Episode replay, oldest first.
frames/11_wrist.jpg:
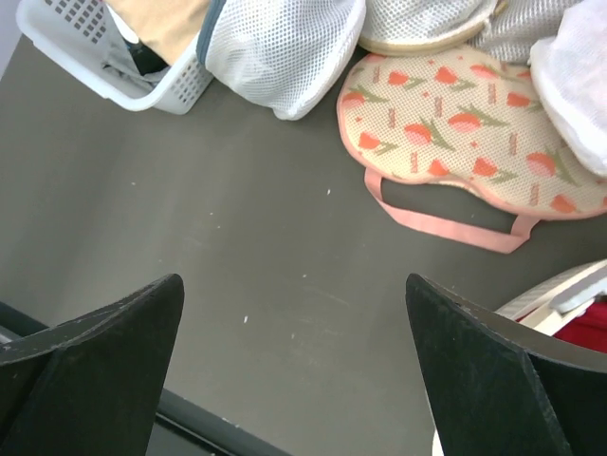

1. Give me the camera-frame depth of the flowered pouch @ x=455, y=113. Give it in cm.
38.8
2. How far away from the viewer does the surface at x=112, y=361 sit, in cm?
9.2
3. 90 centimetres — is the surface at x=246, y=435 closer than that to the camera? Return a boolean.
True
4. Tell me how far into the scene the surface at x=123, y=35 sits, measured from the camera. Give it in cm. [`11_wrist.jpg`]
48.1
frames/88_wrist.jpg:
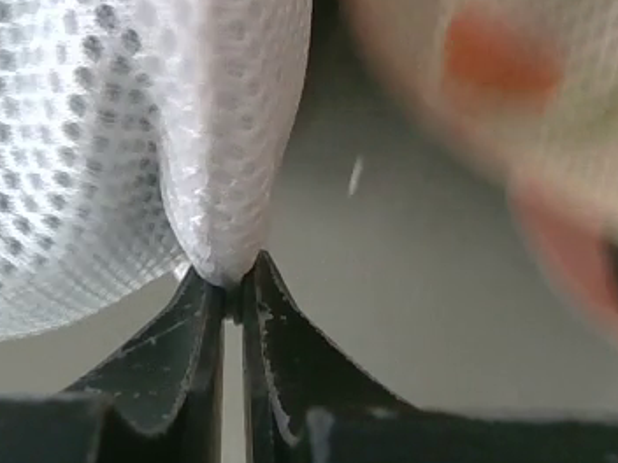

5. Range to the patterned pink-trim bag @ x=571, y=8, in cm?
11.7
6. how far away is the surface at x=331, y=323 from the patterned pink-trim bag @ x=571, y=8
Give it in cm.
13.1
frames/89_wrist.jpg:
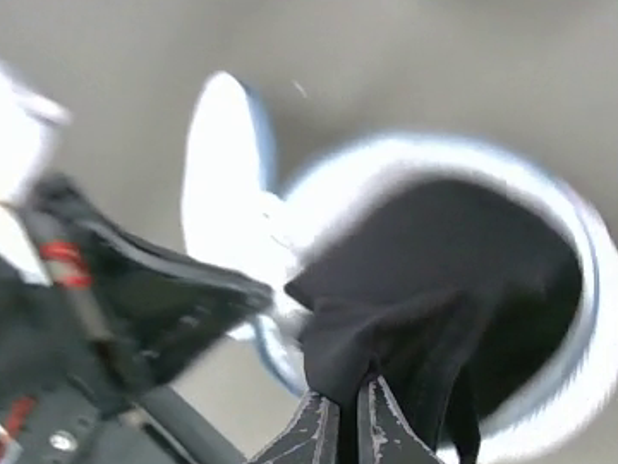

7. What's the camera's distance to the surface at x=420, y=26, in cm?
44.6
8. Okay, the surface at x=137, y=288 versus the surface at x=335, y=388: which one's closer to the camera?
surface at x=335, y=388
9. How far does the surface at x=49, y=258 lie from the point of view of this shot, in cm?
26.9
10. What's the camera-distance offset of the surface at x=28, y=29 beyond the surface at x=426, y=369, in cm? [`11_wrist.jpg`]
34.1
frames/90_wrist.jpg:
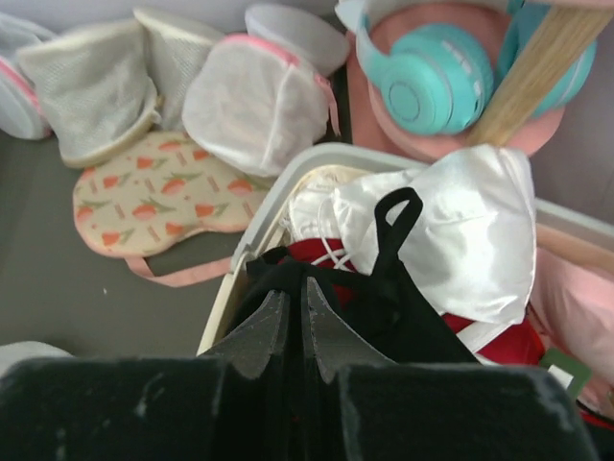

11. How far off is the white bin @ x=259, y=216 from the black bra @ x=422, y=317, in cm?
15.0
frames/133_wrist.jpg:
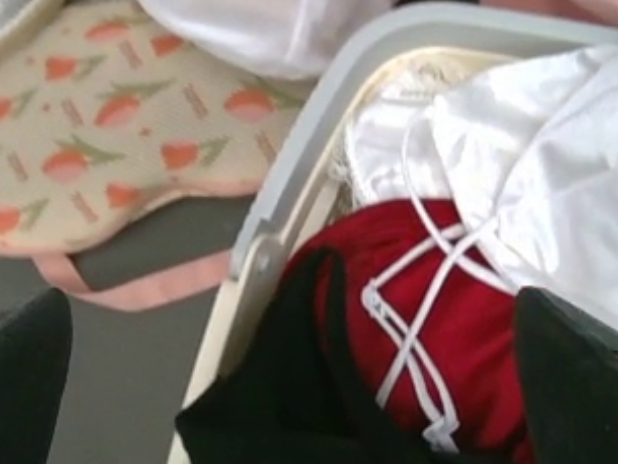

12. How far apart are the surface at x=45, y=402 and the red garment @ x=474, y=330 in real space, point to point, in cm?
20.2
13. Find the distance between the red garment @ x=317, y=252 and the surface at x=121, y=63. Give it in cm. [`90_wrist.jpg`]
38.1
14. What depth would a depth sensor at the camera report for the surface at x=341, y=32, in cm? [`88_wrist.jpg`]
18.7
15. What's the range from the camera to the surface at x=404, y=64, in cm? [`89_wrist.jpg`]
44.8
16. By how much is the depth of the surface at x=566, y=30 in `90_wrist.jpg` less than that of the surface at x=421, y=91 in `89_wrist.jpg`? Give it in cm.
24.0
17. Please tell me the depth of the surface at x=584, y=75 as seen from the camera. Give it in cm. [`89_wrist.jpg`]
40.4
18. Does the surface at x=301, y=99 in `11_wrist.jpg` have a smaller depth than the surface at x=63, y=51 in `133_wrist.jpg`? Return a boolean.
True
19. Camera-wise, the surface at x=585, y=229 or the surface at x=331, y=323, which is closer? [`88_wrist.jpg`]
surface at x=585, y=229
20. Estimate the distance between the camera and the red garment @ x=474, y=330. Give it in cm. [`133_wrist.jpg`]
30.5
